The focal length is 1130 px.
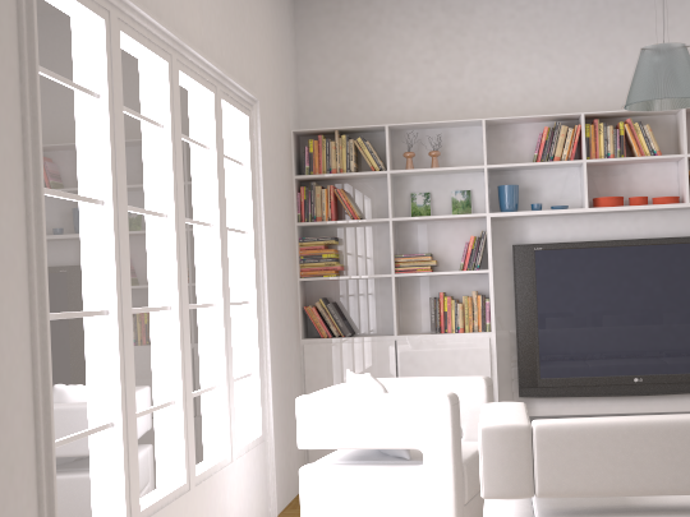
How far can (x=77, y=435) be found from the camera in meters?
3.82

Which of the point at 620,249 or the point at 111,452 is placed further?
the point at 620,249

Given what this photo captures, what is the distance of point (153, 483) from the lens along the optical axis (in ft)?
15.2

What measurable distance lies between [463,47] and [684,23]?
1.55m

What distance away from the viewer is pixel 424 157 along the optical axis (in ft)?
26.5

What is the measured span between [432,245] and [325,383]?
49.0 inches

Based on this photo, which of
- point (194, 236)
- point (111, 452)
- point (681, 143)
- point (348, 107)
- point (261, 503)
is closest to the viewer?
point (111, 452)

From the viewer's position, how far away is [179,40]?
16.6 ft

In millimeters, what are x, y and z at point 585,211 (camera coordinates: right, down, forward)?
(1631, -319, 7645)

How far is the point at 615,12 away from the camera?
8015 millimetres

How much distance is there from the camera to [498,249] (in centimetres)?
800

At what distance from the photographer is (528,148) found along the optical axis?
7.98m

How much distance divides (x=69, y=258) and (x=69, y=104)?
0.54 m

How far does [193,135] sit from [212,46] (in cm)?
55

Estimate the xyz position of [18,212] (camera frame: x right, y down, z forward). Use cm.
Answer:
(-96, -13, 335)

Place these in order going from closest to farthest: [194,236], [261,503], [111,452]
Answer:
[111,452]
[194,236]
[261,503]

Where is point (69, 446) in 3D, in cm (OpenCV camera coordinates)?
(-91, 62, 377)

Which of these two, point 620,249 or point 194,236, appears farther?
point 620,249

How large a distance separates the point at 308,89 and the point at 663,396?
3.34 metres

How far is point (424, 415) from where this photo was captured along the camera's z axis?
5272 millimetres

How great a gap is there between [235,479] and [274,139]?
241 cm

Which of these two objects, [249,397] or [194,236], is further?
[249,397]

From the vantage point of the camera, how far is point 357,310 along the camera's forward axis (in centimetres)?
812
